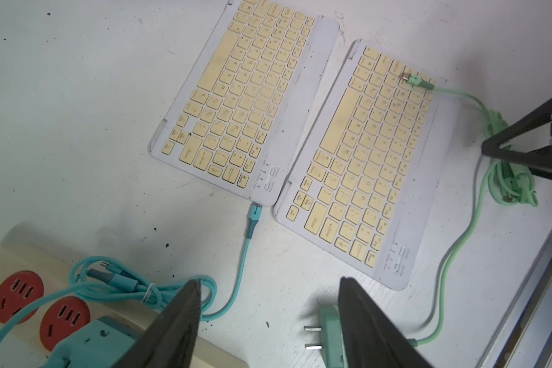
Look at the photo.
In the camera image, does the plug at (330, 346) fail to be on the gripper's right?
no

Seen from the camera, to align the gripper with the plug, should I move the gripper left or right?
right

